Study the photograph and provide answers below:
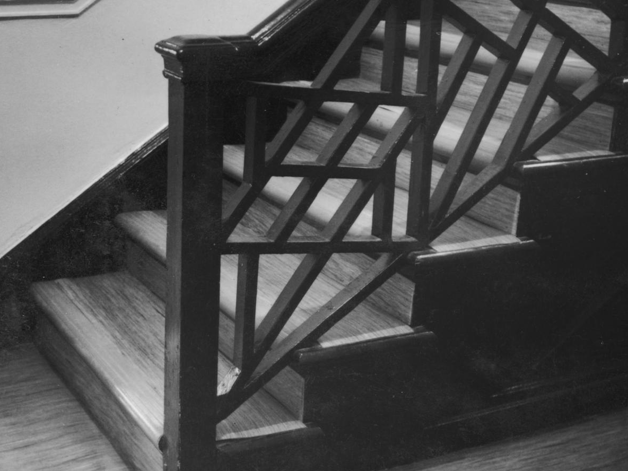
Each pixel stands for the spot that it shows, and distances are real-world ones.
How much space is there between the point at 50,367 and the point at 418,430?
1160 mm

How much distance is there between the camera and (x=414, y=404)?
2327 mm

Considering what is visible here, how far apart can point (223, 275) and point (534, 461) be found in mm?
954

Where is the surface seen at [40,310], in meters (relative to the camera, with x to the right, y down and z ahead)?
(-0.88, 0.24, 2.87)

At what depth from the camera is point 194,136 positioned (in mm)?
1864

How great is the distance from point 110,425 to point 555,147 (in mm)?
1396

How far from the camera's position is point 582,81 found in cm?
241

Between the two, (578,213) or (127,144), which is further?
(127,144)

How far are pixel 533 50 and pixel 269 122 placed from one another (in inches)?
35.2

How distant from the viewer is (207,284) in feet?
6.43

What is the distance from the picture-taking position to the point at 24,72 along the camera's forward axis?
268cm

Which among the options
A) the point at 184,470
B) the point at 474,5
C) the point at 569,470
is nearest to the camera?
the point at 184,470

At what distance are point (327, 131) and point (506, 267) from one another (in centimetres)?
92

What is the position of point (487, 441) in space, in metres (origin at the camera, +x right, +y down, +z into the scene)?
(0.46, 0.55, 2.49)

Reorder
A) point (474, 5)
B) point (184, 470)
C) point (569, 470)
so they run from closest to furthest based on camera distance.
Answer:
point (184, 470)
point (569, 470)
point (474, 5)

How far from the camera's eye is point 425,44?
200 centimetres

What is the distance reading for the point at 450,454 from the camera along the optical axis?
2430mm

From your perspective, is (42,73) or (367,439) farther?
(42,73)

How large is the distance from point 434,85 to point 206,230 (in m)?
0.62

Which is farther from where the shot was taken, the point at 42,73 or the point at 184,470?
the point at 42,73

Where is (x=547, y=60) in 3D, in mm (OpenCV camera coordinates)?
(557, -420, 2204)

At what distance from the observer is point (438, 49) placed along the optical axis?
2027 millimetres

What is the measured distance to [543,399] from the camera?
2.56 meters
